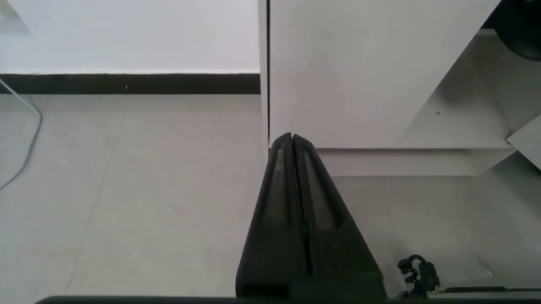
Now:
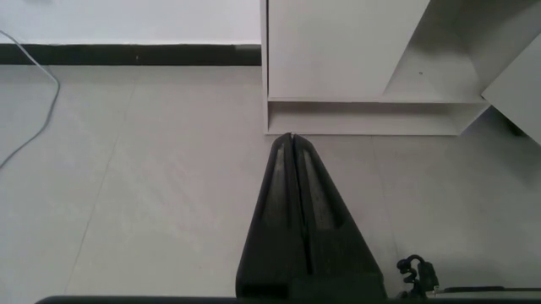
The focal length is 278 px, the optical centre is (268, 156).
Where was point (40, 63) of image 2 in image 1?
[20, 93]
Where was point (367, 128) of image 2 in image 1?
[377, 169]
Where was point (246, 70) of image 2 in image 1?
[245, 99]
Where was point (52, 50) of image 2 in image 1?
[34, 79]
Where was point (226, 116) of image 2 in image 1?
[223, 154]
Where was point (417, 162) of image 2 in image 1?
[432, 208]
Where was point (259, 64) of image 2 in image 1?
[259, 93]
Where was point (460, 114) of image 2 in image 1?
[480, 155]
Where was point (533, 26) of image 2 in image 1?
out of view
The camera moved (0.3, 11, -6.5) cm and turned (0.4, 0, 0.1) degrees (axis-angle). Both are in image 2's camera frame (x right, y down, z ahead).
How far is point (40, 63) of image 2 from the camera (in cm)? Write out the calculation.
Same point in image 1: (20, 93)
Lens distortion: small
Without the rotation = (20, 93) rotated by (-0.4, 0, -0.1) degrees = (20, 95)
Parallax in y = 95 − 63 = 32 px
Pixels from centre = 95 − 156 = -61 px
Depth = (focal length × move down − pixels from centre × move ahead) ÷ parallax = (278 × 11 − (-61) × (-6.5)) ÷ 32 = (3058 − 396.5) ÷ 32 = 2661.5 ÷ 32 = 83.2 cm
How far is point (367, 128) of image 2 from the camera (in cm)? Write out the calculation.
Same point in image 1: (377, 169)
Lens distortion: small
Without the rotation = (377, 169) rotated by (-0.4, 0, -0.1) degrees = (377, 171)
Parallax in y = 171 − 128 = 43 px
Pixels from centre = 171 − 156 = 15 px
Depth = (focal length × move down − pixels from centre × move ahead) ÷ parallax = (278 × 11 − 15 × (-6.5)) ÷ 43 = (3058 − (-97.5)) ÷ 43 = 3155.5 ÷ 43 = 73.4 cm
